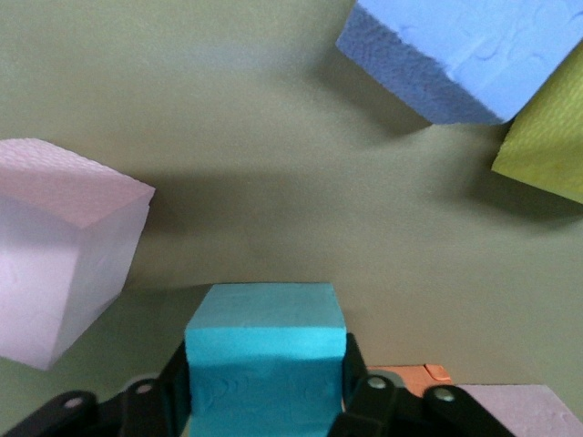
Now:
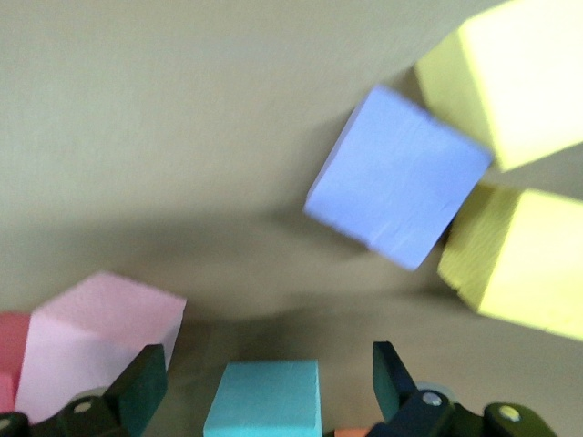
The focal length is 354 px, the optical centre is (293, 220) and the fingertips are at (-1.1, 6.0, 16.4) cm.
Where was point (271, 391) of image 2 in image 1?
[277, 301]
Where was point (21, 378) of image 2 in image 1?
out of view
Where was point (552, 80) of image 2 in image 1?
out of view
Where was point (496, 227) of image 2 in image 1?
out of view
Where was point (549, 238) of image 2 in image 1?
out of view
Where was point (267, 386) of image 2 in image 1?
[270, 297]
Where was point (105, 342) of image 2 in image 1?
[25, 208]
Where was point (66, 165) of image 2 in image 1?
out of view
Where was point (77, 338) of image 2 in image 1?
out of view
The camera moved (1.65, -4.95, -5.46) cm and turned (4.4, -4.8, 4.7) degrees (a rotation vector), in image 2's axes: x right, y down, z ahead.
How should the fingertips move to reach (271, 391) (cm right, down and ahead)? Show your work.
Same point in image 1: (277, 301)
Lens distortion: small
Without the rotation = (277, 301) rotated by (-4.4, 4.8, -4.7) degrees = (315, 330)
Disparity in y = 330 - 391 = -61 px
Pixels from centre = 330 - 220 = 110 px
Depth = (focal length * move down - pixels from centre * move ahead) / disparity = (354 * (-4.95) - 110 * (-5.46)) / (-61) = (-1752.3 - (-600.6)) / (-61) = -1151.7 / (-61) = 18.9 cm
Right of the camera = (x - centre x) * depth / focal length = (271 - 293) * 18.9 / 354 = -1.2 cm
Down from the camera = (y - centre y) * depth / focal length = (391 - 220) * 18.9 / 354 = 9.1 cm
From the fingertips = (right, down, depth) - fingertips = (-1.2, 9.1, 18.9) - (-1.1, 6.0, 16.4) = (-0.1, 3.1, 2.5) cm
Between the fingers? no
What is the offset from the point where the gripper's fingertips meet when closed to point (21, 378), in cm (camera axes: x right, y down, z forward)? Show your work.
Same point in image 1: out of view, so can't triangulate
Estimated depth ≈ 18.2 cm
Right of the camera ≈ -14.2 cm
Down from the camera ≈ 8.2 cm
From the fingertips = (right, down, depth) - fingertips = (-14.2, 8.2, 18.2) - (-1.1, 6.0, 16.4) = (-13.1, 2.2, 1.8) cm
Between the fingers? no
